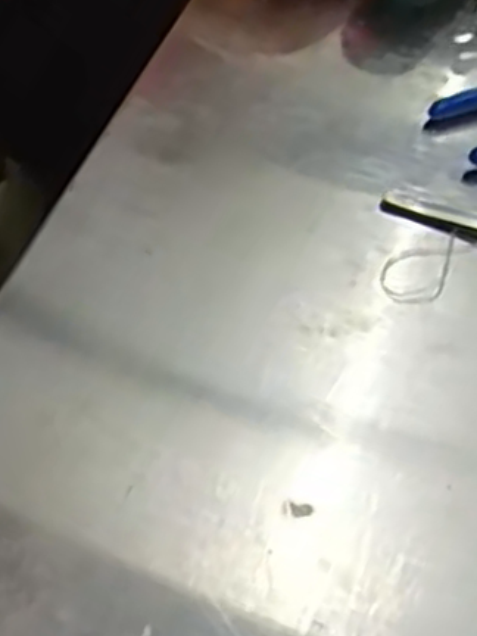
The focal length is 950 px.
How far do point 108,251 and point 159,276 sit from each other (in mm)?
26

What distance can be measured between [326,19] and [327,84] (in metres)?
0.053

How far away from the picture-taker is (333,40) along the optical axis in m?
0.543

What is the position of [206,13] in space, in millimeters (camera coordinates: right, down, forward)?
(-20, -173, 566)

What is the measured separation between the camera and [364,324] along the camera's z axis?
40.0 cm

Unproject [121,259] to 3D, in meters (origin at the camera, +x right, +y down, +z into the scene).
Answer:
(-0.051, -0.025, 0.411)

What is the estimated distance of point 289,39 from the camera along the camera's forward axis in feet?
1.824

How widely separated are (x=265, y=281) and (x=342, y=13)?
0.213 meters

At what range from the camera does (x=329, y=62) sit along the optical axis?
531 millimetres

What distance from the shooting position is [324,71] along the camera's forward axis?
1.724 feet

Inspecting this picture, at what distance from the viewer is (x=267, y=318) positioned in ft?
1.286

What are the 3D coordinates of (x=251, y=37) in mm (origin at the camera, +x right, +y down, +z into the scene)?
(5, -158, 560)

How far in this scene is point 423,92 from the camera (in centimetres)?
50.1

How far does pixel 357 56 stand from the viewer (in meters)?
0.534

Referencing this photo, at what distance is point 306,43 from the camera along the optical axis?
0.552 meters
